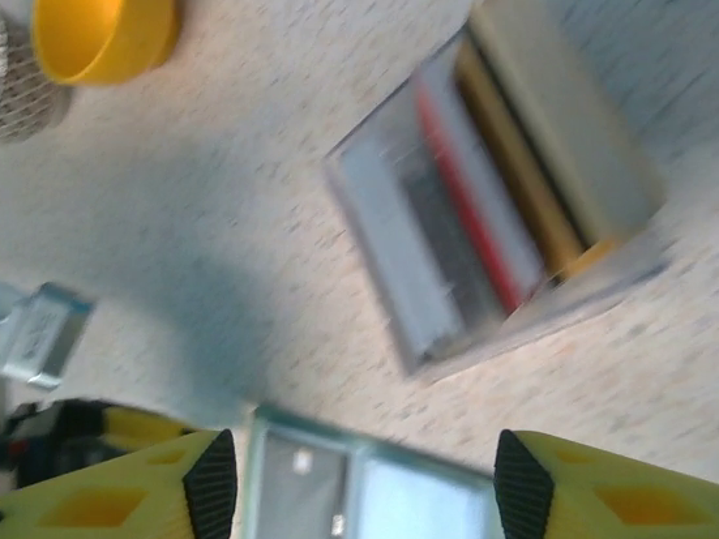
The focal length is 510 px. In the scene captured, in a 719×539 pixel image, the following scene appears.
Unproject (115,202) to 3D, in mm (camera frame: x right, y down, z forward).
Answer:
(-186, -51, 388)

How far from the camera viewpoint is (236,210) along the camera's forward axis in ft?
1.04

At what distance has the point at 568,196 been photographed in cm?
14.4

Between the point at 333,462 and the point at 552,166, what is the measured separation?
19.1 cm

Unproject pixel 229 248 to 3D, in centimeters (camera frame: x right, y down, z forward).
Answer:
(-8.1, -1.3, 31.9)

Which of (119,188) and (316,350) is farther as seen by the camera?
(119,188)

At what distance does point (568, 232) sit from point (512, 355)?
0.09 metres

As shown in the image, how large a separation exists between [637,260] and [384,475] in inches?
5.95

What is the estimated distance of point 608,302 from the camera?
0.20 m

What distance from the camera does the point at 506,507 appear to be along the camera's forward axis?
89mm

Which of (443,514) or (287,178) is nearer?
(443,514)

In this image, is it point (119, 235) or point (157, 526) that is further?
point (119, 235)

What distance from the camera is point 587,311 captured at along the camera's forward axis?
206mm

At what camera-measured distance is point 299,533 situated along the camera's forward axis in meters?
0.28

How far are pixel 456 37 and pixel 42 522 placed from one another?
0.781 feet

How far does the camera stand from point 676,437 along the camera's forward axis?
0.618 ft

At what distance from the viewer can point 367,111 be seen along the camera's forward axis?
10.51 inches

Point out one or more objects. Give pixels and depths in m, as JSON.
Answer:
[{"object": "credit cards", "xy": [487, 196], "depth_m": 0.161}]
